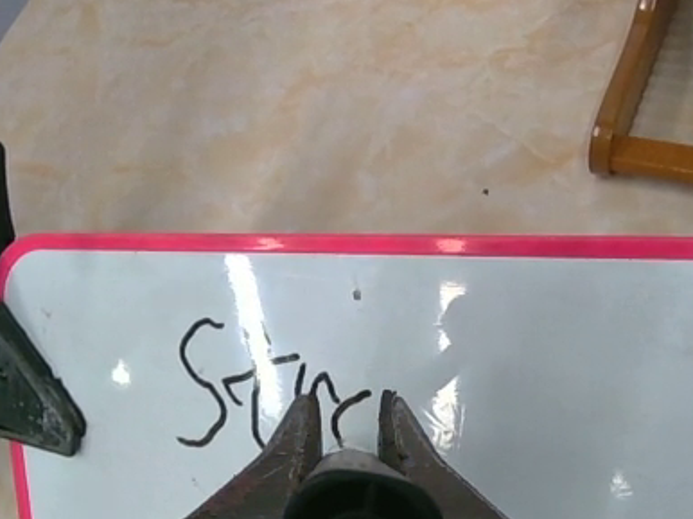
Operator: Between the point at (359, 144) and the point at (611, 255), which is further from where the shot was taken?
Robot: The point at (359, 144) is more distant.
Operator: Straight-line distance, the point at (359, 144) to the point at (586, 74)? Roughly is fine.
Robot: Looks like 154 mm.
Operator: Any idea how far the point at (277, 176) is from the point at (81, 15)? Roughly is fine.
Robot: 334 mm
